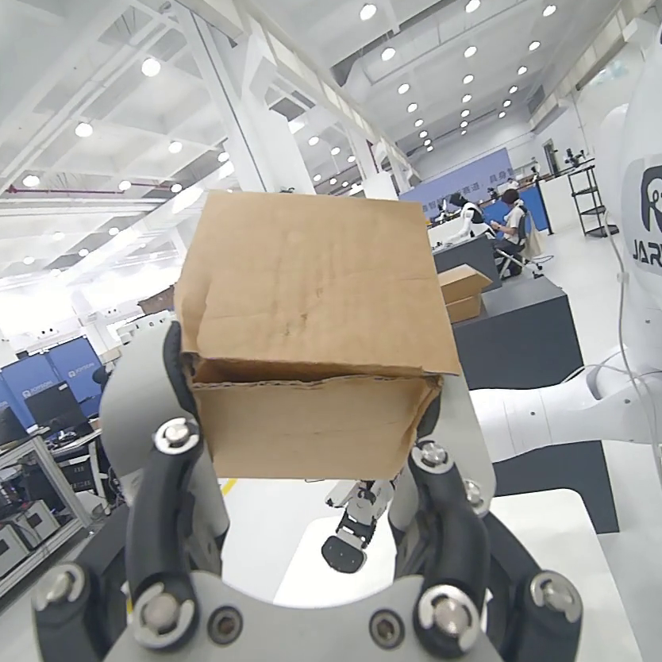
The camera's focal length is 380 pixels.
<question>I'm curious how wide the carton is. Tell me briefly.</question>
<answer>About 0.075 meters, judging by the image.</answer>
